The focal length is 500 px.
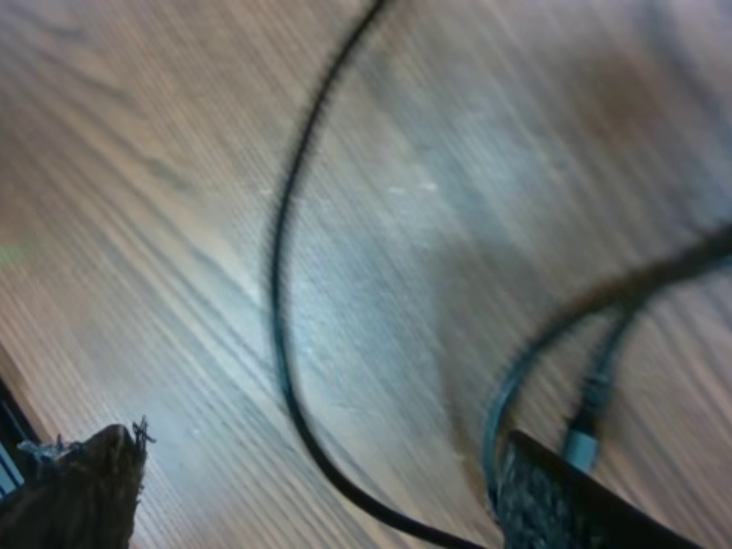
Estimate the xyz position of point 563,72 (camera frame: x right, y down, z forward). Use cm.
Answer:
(5.4, -5.6, 14.1)

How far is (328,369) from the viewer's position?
196 millimetres

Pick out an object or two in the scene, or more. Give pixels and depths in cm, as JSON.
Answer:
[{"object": "small plug", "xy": [583, 443], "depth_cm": 16.5}]

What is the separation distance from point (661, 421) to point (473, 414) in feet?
0.18

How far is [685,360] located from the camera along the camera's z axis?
149mm

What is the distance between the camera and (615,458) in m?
0.16

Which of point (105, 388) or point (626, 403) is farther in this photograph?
point (105, 388)

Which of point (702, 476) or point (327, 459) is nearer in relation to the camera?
point (702, 476)

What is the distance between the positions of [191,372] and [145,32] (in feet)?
0.48

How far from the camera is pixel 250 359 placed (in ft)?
0.69

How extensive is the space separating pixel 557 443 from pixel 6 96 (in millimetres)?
284

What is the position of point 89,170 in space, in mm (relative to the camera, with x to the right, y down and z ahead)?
(-128, -48, 218)

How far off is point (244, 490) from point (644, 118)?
8.57 inches

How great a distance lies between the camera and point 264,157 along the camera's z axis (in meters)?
0.18

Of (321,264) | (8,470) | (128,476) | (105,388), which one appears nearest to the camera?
(128,476)

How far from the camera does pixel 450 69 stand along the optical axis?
15.2cm

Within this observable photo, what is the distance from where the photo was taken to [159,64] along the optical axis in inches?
7.45

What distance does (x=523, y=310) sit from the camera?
0.532 ft
